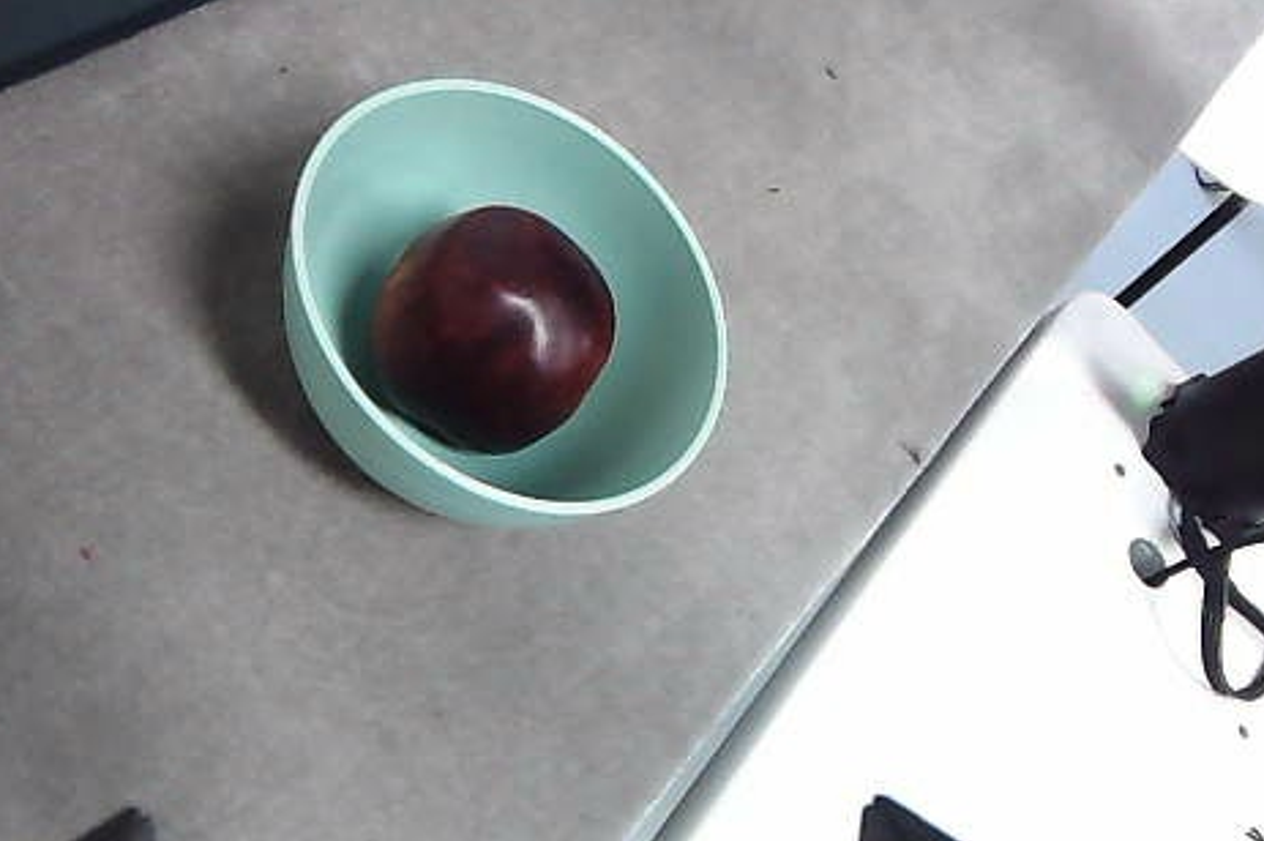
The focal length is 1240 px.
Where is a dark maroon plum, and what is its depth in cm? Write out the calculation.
Location: (495, 307)
Edges: (426, 426), (556, 231)
Apparent span = √((556 - 426)² + (426 - 231)²) = 234 px
Real span ≈ 5.9 cm
Distance from the camera = focal length × real span / apparent span = 1240 × 5.9 / 234 = 31.3 cm
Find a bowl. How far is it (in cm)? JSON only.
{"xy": [432, 148], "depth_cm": 34.1}
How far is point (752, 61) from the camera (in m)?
0.465
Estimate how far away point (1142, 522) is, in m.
0.474
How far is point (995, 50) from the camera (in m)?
0.541
